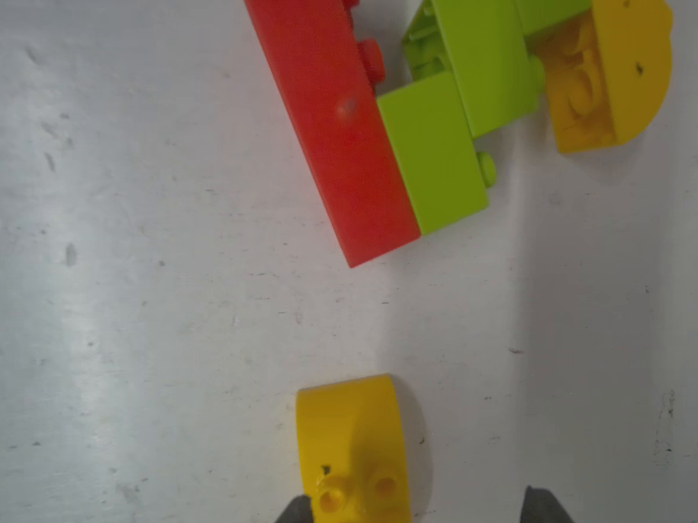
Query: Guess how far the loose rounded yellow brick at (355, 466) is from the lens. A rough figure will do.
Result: Roughly 0.12 metres
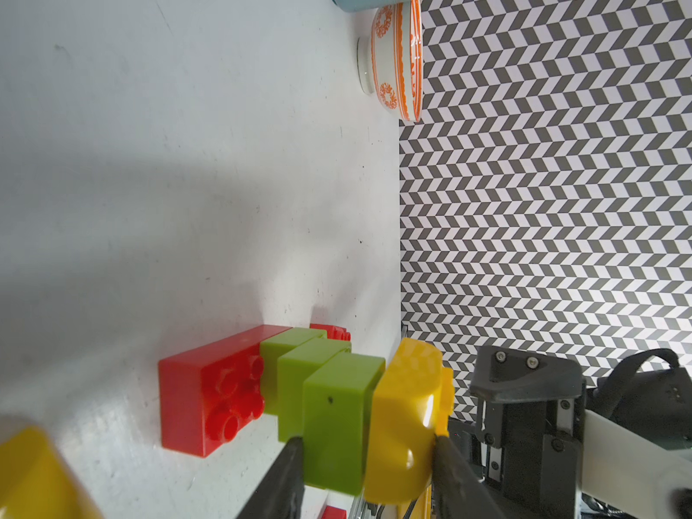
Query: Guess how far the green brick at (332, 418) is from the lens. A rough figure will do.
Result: Roughly 0.08 metres
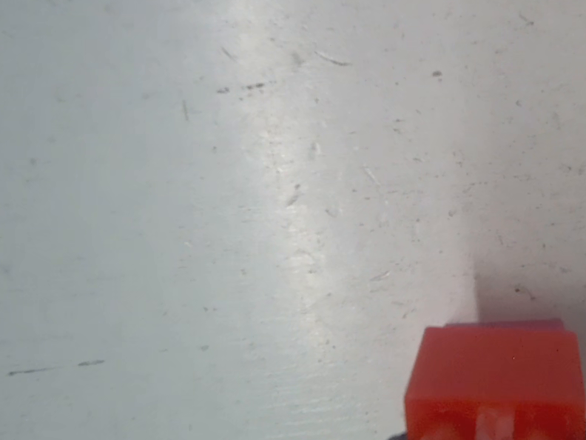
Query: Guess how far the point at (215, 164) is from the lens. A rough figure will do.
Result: Roughly 0.13 metres
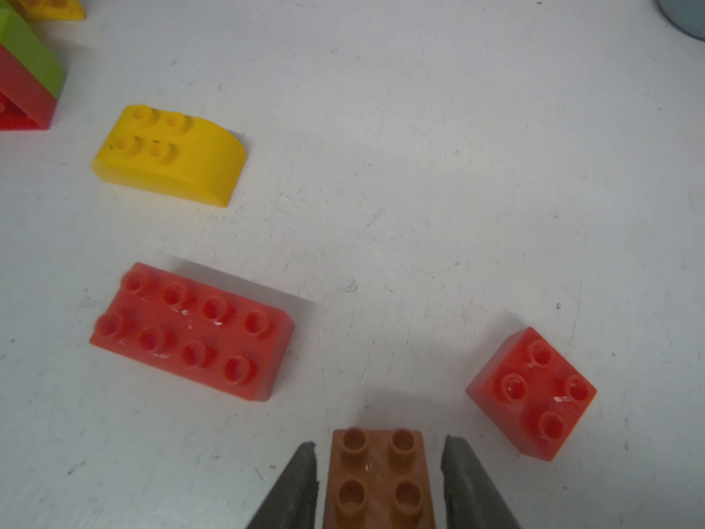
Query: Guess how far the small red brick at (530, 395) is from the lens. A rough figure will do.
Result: Roughly 0.11 metres
